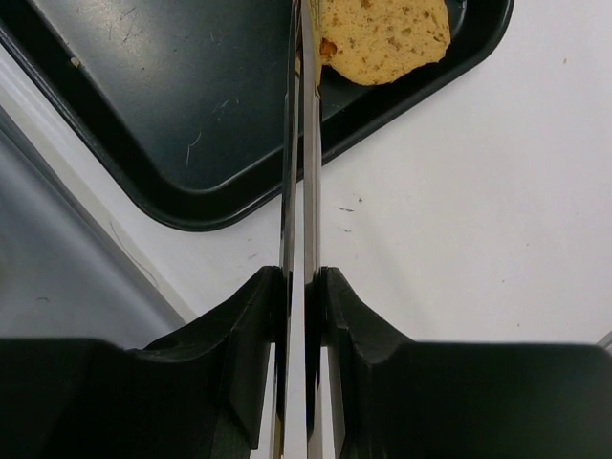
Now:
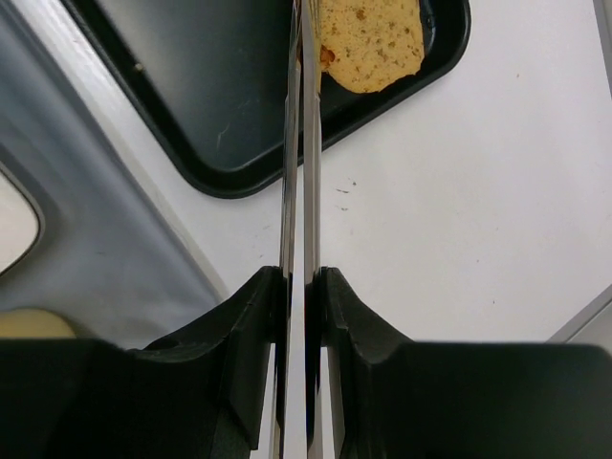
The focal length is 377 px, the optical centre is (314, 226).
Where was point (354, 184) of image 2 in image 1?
[360, 200]
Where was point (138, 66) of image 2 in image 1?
[73, 60]
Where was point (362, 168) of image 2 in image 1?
[370, 182]
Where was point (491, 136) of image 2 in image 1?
[527, 137]
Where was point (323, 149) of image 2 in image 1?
[323, 161]
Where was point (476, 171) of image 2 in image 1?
[507, 180]
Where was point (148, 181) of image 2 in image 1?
[100, 208]
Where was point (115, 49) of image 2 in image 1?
[36, 39]
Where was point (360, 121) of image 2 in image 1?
[367, 129]
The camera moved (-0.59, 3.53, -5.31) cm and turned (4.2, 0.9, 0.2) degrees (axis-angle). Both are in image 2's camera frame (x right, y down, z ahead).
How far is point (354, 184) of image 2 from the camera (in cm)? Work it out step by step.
Match in image 1: (360, 200)
Lens distortion: small
Without the rotation = (360, 200) rotated by (-4.2, -0.9, -0.2) degrees = (354, 228)
Shift in y = 228 - 184 = 44 px
Pixels from centre = 228 - 226 = 2 px
Depth = (focal length * move down - pixels from centre * move ahead) / shift = (377 * 3.53 - 2 * (-5.31)) / 44 = (1330.81 - (-10.62)) / 44 = 1341.43 / 44 = 30.5 cm
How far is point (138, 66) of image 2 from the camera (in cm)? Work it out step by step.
Match in image 1: (73, 60)
Lens distortion: small
Without the rotation = (73, 60) rotated by (-4.2, -0.9, -0.2) degrees = (71, 91)
Shift in x = 71 - 138 = -67 px
Pixels from centre = 71 - 314 = -243 px
Depth = (focal length * move right - pixels from centre * move ahead) / shift = (377 * (-0.59) - (-243) * (-5.31)) / (-67) = (-222.43 - 1290.33) / (-67) = -1512.76 / (-67) = 22.6 cm
